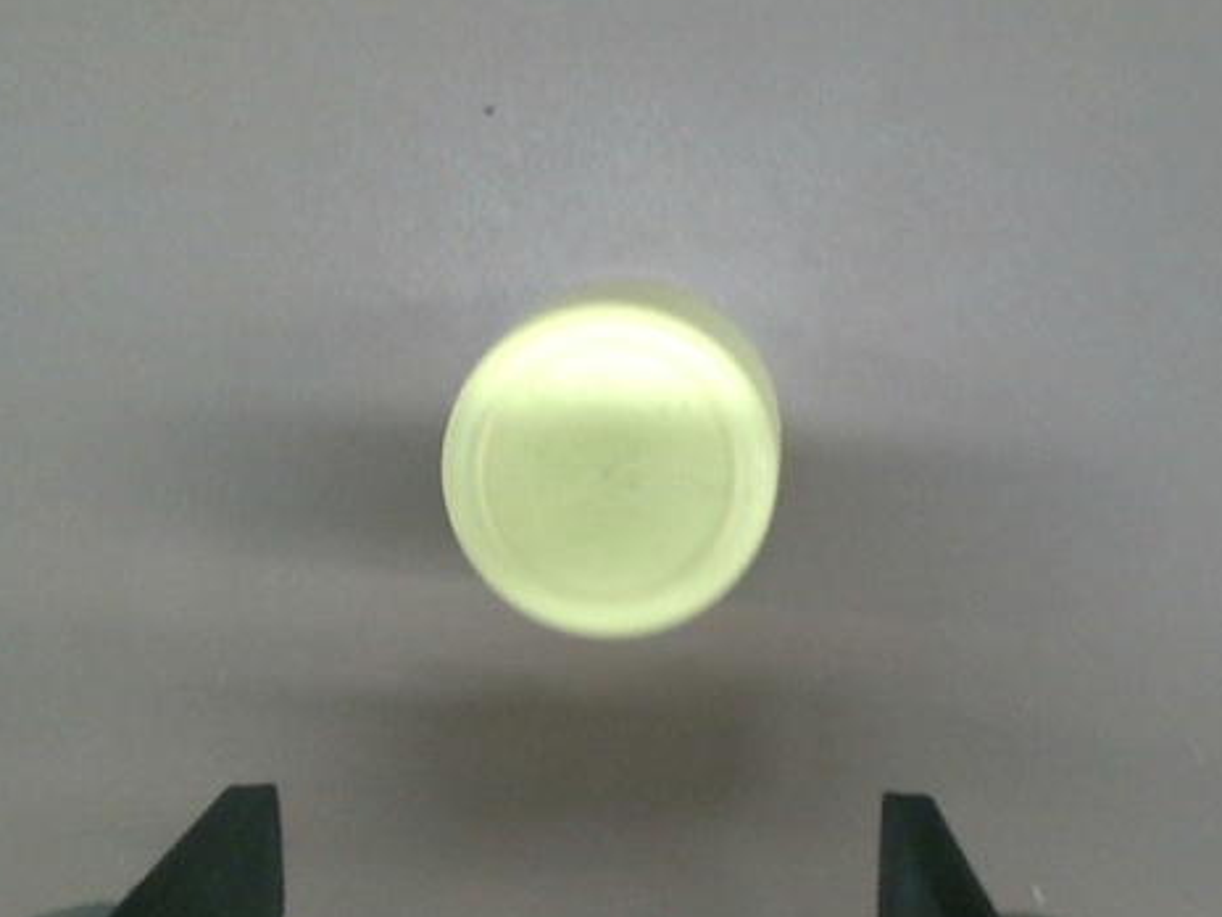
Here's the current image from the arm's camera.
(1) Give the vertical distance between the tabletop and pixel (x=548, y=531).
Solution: Around 83 millimetres.
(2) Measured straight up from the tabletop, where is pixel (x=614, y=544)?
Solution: Around 83 millimetres.
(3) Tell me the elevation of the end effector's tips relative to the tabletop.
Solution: Around 92 millimetres.
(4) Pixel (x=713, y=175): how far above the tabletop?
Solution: Around 0 millimetres.
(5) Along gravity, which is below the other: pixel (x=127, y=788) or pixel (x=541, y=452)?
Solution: Pixel (x=127, y=788).
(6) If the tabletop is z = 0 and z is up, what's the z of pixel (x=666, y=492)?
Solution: Around 84 millimetres.
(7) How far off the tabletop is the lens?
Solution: Around 251 millimetres.
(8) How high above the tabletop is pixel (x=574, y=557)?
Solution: Around 83 millimetres.
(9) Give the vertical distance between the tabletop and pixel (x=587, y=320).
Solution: Around 82 millimetres.
